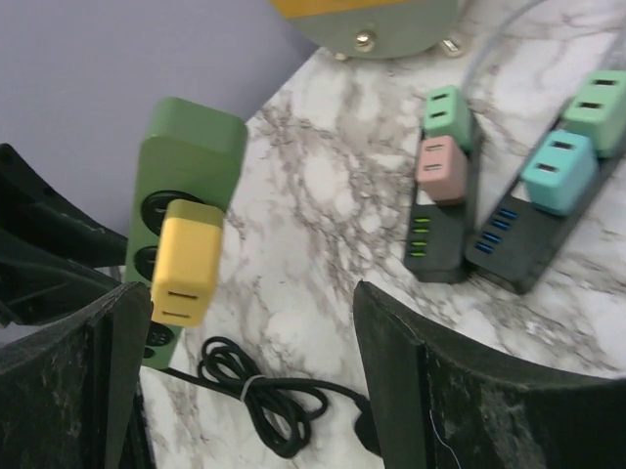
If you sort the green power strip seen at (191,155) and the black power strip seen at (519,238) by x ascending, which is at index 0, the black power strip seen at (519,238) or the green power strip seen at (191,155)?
the green power strip
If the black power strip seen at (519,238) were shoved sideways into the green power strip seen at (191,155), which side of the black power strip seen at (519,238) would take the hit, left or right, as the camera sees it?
left
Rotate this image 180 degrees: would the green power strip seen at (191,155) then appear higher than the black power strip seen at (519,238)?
no
